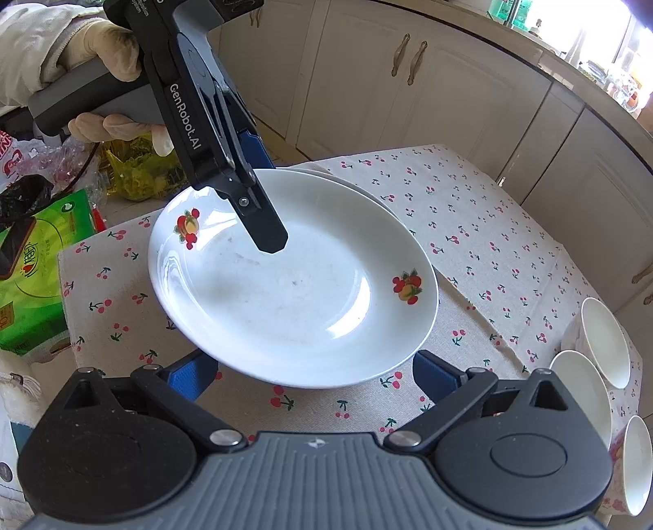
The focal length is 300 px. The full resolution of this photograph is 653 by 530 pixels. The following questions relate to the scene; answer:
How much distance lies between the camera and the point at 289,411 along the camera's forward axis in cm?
17.4

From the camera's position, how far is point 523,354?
0.773ft

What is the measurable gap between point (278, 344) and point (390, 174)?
29.7 cm

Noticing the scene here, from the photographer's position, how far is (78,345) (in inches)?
6.37

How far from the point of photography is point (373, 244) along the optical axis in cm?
20.0

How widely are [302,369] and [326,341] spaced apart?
0.027 metres

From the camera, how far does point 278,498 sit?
0.132 ft

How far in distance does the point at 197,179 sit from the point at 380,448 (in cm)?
11.5

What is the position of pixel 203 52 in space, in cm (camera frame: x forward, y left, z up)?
(13.8, 6.9, 14.0)

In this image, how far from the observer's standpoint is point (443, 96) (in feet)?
2.068

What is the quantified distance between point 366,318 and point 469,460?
4.98 inches

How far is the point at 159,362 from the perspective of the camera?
6.83 inches

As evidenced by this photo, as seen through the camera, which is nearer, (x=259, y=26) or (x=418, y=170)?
(x=418, y=170)

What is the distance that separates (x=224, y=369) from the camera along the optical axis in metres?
0.182

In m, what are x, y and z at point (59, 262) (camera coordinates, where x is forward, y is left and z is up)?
(0.196, 0.225, 0.015)

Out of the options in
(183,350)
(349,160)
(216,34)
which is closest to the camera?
(183,350)

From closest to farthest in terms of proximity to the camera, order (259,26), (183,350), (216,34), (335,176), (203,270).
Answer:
(203,270) < (183,350) < (335,176) < (259,26) < (216,34)

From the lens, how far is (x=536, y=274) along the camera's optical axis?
0.315 m

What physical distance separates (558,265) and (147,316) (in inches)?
19.70

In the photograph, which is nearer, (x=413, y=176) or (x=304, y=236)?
(x=304, y=236)

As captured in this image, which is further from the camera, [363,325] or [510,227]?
[510,227]

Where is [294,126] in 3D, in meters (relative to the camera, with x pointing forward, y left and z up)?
(1.142, 0.089, 0.633)

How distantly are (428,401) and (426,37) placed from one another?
2.732 ft
